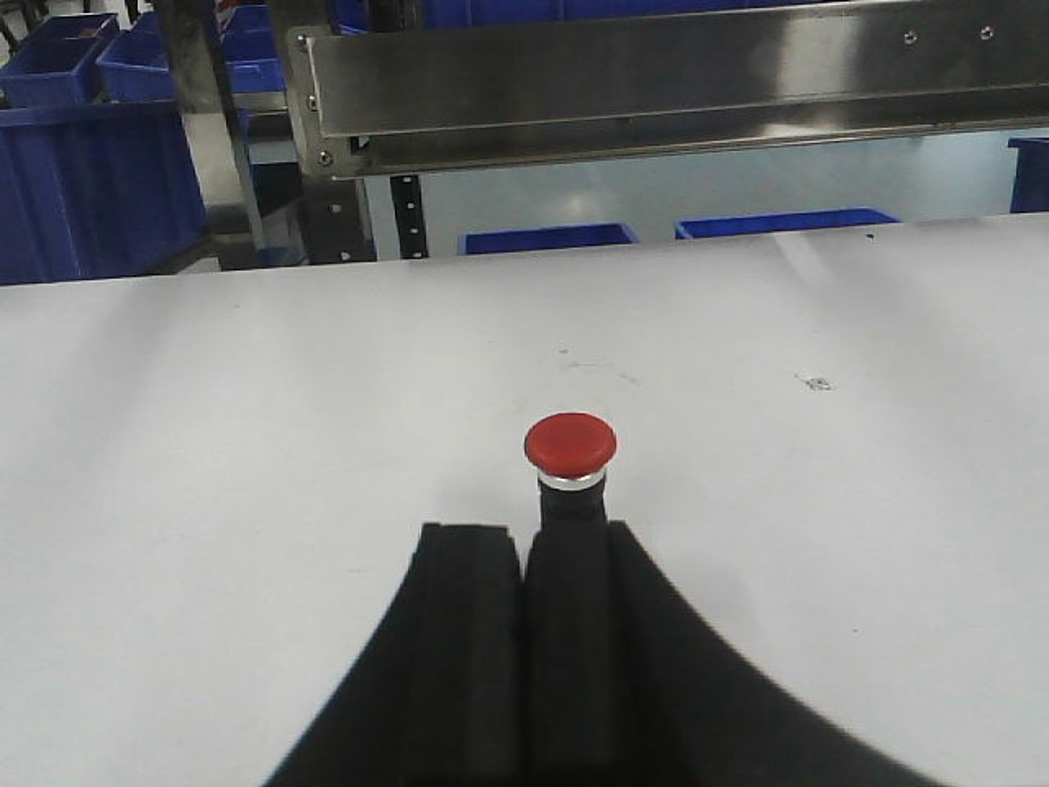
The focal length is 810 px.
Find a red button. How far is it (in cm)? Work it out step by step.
Pixel: (569, 443)
Edge pixels: (525, 445), (615, 445)
Span in the image = 615 - 525 = 90 px
Physical span ~ 3.6 cm
Distance = focal length * physical span / span in the image = 810 * 3.6 / 90 = 32.4 cm
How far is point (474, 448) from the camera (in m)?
0.442
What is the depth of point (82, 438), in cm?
46.4
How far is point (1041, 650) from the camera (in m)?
0.322
